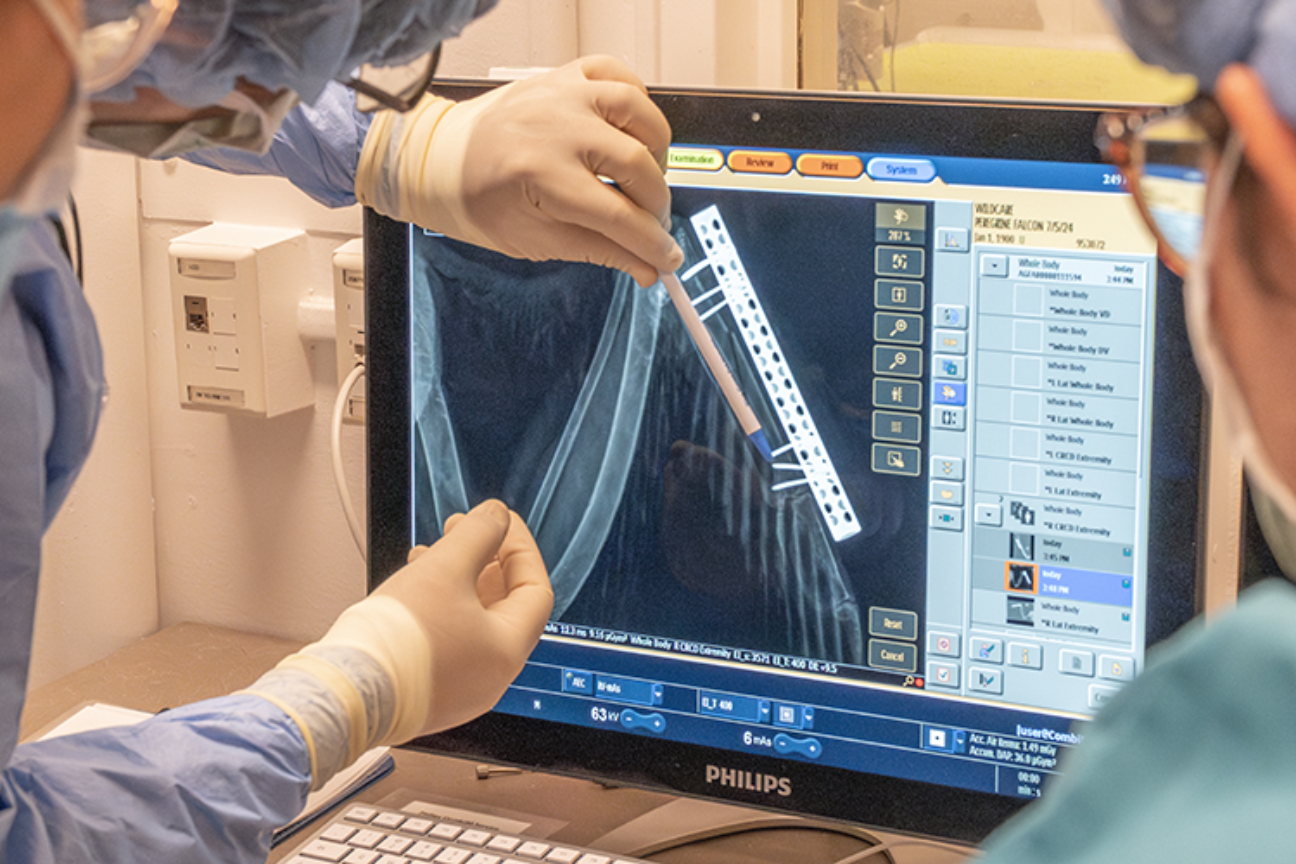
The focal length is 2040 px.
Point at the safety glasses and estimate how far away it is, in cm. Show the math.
Location: (1168, 170)
Edges: (1160, 109), (1182, 275)
Size in the image = sqrt((1182 - 1160)^2 + (275 - 109)^2) = 167 px
Real size ≈ 5.8 cm
Depth = focal length * real size / size in the image = 2040 * 5.8 / 167 = 70.9 cm
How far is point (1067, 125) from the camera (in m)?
0.963
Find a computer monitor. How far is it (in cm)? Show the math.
Location: (871, 479)
Edges: (374, 486), (1196, 438)
Size in the image = sqrt((1196 - 374)^2 + (486 - 438)^2) = 823 px
Real size ≈ 41.5 cm
Depth = focal length * real size / size in the image = 2040 * 41.5 / 823 = 102.9 cm
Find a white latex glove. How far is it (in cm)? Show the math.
Location: (533, 168)
Edges: (360, 158), (664, 182)
Size in the image = sqrt((664 - 360)^2 + (182 - 158)^2) = 305 px
Real size ≈ 15.7 cm
Depth = focal length * real size / size in the image = 2040 * 15.7 / 305 = 105.0 cm
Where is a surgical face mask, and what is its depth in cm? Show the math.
Location: (201, 132)
Edges: (88, 137), (296, 102)
Size in the image = sqrt((296 - 88)^2 + (137 - 102)^2) = 211 px
Real size ≈ 8.9 cm
Depth = focal length * real size / size in the image = 2040 * 8.9 / 211 = 86.0 cm
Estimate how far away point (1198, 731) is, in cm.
64.4
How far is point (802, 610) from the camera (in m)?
1.044
